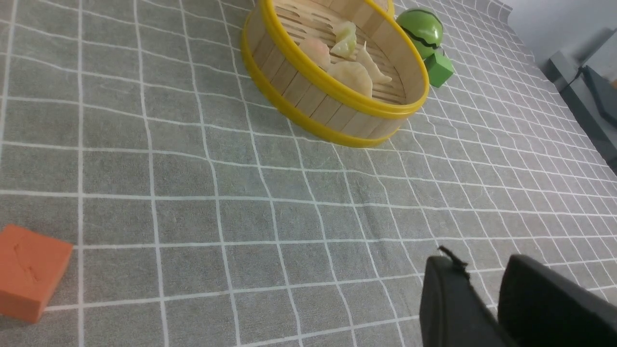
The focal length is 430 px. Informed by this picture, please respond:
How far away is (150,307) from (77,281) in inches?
1.83

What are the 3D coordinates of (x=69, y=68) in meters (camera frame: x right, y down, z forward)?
(-0.194, -0.089, 0.352)

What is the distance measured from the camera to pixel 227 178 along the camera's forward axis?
14.72 inches

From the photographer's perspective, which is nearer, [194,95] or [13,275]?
[13,275]

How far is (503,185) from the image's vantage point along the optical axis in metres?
0.652

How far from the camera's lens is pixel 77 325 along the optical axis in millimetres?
257

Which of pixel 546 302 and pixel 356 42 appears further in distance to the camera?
pixel 356 42

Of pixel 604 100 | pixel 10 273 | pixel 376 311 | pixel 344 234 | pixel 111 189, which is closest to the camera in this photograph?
pixel 10 273

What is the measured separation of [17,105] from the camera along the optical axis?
311mm

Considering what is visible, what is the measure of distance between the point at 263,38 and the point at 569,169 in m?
0.672

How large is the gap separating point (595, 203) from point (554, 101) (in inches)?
12.53

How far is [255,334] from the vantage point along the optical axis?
1.024 ft

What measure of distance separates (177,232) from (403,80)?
36.1 centimetres

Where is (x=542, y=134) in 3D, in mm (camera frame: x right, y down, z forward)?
(452, -86, 855)

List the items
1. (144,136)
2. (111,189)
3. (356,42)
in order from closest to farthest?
(111,189)
(144,136)
(356,42)

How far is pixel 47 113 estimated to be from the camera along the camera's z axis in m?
0.320

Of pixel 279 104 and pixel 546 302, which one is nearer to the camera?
pixel 546 302

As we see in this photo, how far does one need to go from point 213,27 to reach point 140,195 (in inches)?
9.47

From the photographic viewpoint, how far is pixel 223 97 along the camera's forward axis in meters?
0.428

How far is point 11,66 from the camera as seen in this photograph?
32.5 centimetres

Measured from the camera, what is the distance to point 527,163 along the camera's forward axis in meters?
0.740

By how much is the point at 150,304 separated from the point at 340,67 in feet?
1.069

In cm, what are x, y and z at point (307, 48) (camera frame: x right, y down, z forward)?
(-0.5, -14.6, 48.8)
